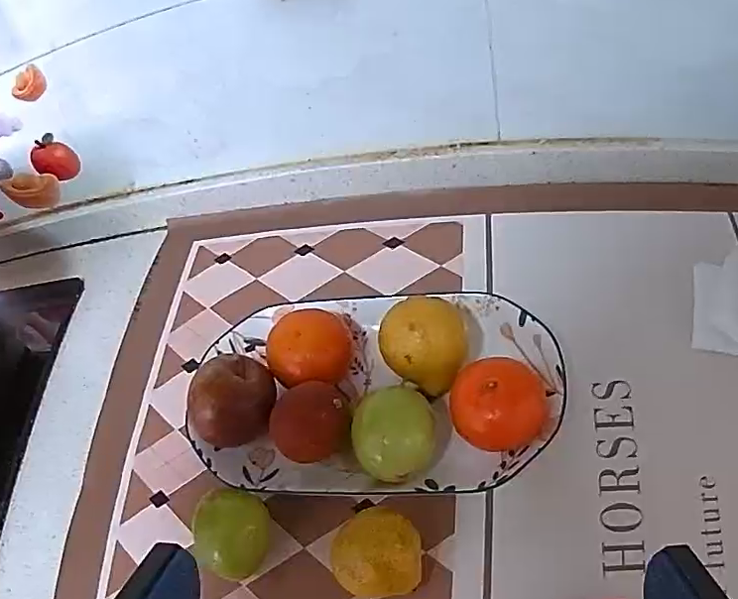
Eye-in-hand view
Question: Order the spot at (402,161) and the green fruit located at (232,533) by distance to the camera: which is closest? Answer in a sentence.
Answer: Comparing how far the spot at (402,161) and the green fruit located at (232,533) are from the camera, the nearer is the green fruit located at (232,533).

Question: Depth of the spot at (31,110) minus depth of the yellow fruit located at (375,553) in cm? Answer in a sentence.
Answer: The camera's distance to the spot at (31,110) is greater than its distance to the yellow fruit located at (375,553) by 19.8 centimeters.

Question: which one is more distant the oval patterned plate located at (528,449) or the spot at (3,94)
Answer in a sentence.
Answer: Between the oval patterned plate located at (528,449) and the spot at (3,94), the one lying at greater depth is the spot at (3,94).

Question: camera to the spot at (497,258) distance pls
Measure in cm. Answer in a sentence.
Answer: The depth at the spot at (497,258) is 51.2 centimeters.

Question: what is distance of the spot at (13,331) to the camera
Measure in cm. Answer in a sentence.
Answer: The depth of the spot at (13,331) is 60.4 centimeters.

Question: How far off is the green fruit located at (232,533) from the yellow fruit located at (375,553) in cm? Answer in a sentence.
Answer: The yellow fruit located at (375,553) and the green fruit located at (232,533) are 9.8 centimeters apart.

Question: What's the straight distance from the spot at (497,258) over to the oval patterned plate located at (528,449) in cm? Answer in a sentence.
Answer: The distance separating the spot at (497,258) and the oval patterned plate located at (528,449) is roughly 18.9 centimeters.

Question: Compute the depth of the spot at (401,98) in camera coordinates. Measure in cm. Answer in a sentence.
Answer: The z-distance from the camera to the spot at (401,98) is 51.1 centimeters.

